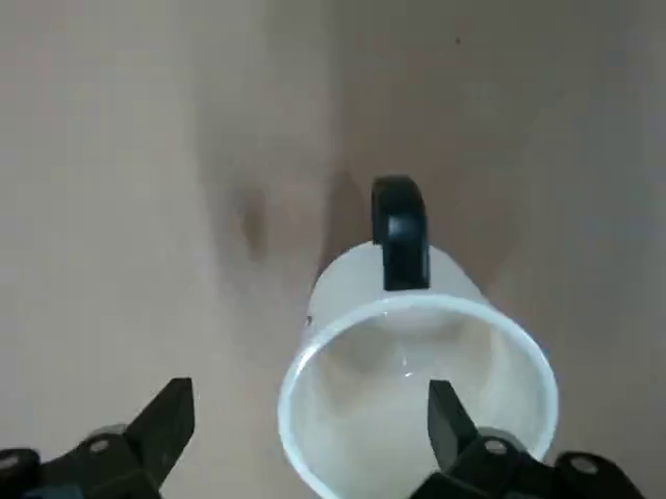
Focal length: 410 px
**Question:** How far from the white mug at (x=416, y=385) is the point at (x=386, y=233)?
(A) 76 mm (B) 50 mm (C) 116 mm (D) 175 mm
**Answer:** (C) 116 mm

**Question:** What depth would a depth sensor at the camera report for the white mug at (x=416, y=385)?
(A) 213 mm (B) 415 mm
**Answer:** (A) 213 mm

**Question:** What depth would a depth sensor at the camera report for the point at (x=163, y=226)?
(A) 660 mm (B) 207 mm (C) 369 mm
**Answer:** (B) 207 mm

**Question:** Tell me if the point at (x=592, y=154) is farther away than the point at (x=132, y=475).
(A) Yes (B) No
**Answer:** (A) Yes

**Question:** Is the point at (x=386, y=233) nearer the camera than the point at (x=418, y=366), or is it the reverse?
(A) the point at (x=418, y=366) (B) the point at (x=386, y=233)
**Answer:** (B) the point at (x=386, y=233)

